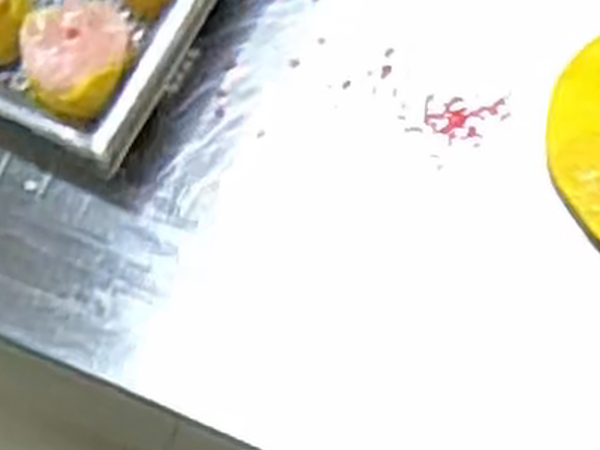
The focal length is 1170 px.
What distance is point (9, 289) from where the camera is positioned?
408 mm

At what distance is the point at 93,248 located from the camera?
0.407m

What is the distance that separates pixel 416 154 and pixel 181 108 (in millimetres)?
85

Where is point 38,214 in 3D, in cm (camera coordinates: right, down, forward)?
(-9.0, -0.4, 41.3)

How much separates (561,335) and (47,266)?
175 mm

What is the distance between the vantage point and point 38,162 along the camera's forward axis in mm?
416

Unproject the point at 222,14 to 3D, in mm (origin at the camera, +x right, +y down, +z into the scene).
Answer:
(-28, -76, 426)

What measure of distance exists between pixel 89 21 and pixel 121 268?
8.3 centimetres

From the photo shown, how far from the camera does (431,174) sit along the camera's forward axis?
400 millimetres

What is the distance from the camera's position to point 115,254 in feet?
1.330

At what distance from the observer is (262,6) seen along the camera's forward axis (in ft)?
1.394

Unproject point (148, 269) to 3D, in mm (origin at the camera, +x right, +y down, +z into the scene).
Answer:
(-51, 15, 404)

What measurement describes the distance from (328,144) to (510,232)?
2.76 inches

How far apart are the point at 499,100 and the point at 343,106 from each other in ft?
0.179

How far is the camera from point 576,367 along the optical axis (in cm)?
38.5

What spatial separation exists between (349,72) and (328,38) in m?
0.016

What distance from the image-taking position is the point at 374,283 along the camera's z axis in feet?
1.298

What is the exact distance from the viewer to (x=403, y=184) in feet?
1.312
